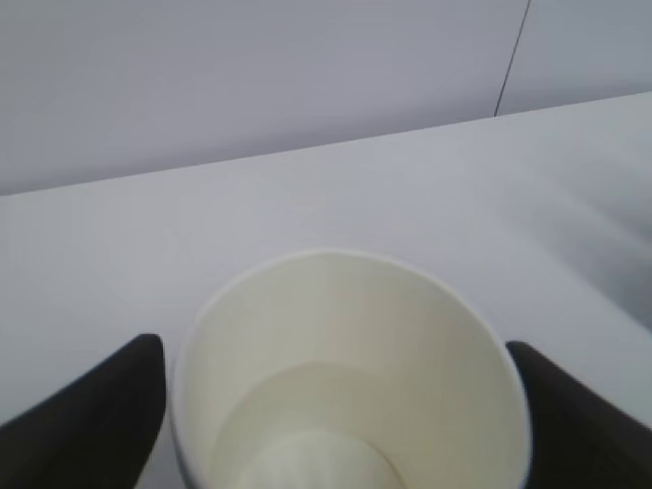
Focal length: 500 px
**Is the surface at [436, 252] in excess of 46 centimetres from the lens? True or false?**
False.

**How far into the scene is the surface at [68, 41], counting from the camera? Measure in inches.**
Its depth is about 10.4 inches.

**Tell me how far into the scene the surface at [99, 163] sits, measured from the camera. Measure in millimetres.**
Somewhere near 306 millimetres.

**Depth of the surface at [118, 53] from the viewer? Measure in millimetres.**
It's about 278 millimetres away.

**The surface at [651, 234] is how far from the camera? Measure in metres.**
It's about 0.306 metres away.

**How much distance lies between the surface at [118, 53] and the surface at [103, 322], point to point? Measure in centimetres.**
I'd say 15.2 centimetres.

